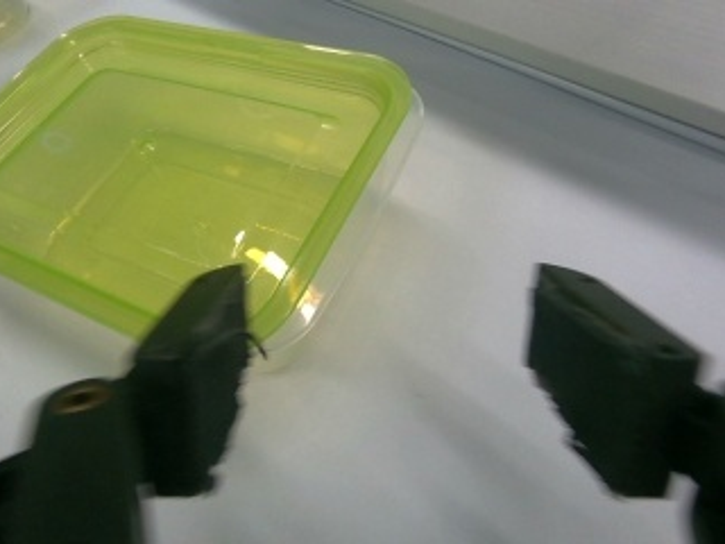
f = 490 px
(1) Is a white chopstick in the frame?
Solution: no
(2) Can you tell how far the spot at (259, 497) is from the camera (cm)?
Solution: 14.3 centimeters
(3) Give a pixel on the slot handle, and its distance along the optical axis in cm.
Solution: I can't find the slot handle in this picture.
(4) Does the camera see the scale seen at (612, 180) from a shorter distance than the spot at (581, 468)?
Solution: No scale in view, so I can't say.
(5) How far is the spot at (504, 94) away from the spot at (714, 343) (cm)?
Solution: 12.4 centimeters
